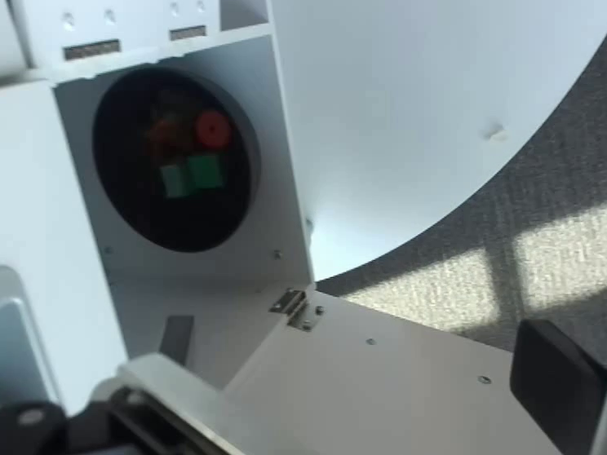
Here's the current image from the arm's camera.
Depth estimate for the spot at <114, 450>, please.
a. 2.9 cm
b. 1.6 cm
c. 10.0 cm
d. 5.4 cm
c
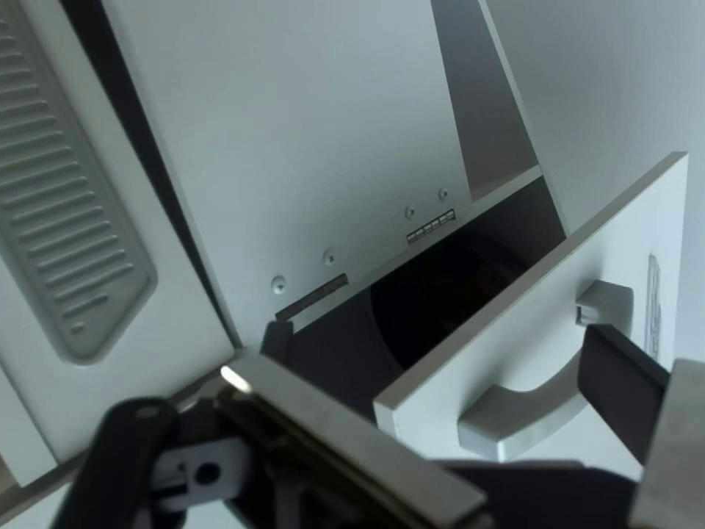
Depth estimate for the spot at <392, 352>, please.
a. 460.8 cm
b. 54.1 cm
c. 110.5 cm
d. 225.7 cm
b
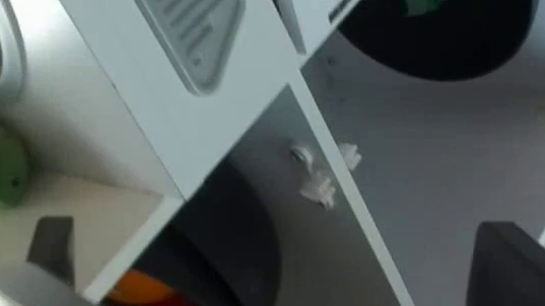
Depth estimate for the spot at <349, 188>, please.
a. 21.2 cm
b. 38.8 cm
b
